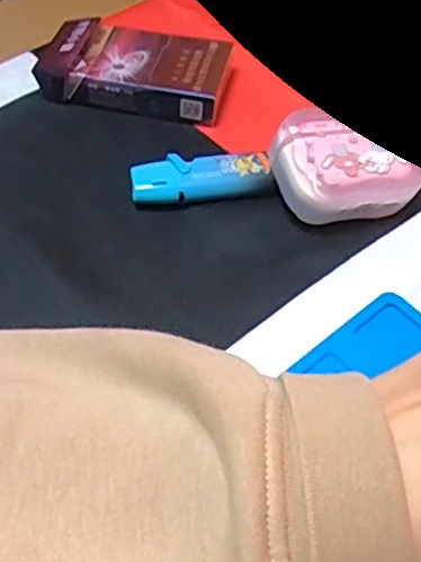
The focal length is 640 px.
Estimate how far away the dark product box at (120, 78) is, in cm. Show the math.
Endpoints: (39, 54), (225, 85)
True span ≈ 10.5 cm
Span in pixels = √((225 - 39)² + (85 - 54)²) = 189 px
Distance from the camera = focal length · true span / span in pixels = 640 · 10.5 / 189 = 35.6 cm
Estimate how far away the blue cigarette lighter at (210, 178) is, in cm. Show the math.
Endpoints: (131, 182), (270, 169)
True span ≈ 6.8 cm
Span in pixels = √((270 - 131)² + (182 - 169)²) = 140 px
Distance from the camera = focal length · true span / span in pixels = 640 · 6.8 / 140 = 31.1 cm
